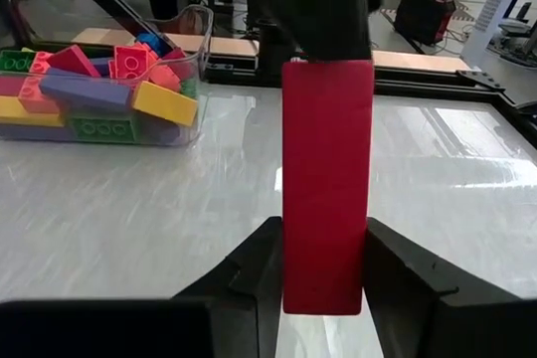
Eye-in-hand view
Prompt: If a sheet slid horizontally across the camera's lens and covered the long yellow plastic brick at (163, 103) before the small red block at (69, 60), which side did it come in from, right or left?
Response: right

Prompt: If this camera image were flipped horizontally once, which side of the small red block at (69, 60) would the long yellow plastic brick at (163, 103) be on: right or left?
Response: left

